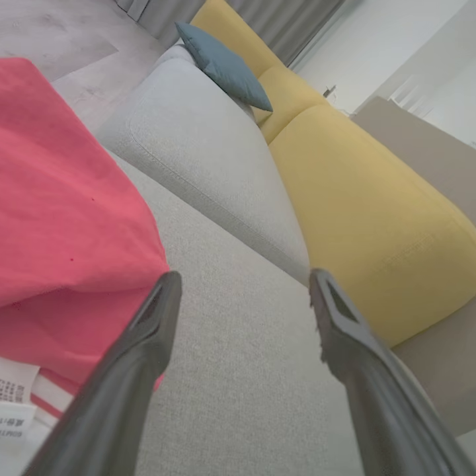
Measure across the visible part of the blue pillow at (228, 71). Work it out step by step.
True size ≈ 65.8 cm
Edge pixels: (177, 22), (271, 111)
Apparent size = √((271 - 177)² + (111 - 22)²) = 129 px
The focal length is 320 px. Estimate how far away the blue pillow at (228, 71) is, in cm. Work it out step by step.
Distance from the camera = focal length · true size / apparent size = 320 · 65.8 / 129 = 163.2 cm
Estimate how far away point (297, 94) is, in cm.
173.7
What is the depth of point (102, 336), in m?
0.178
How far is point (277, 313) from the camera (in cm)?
41.6
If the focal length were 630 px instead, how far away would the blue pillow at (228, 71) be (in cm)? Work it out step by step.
Distance from the camera = focal length · true size / apparent size = 630 · 65.8 / 129 = 321.3 cm
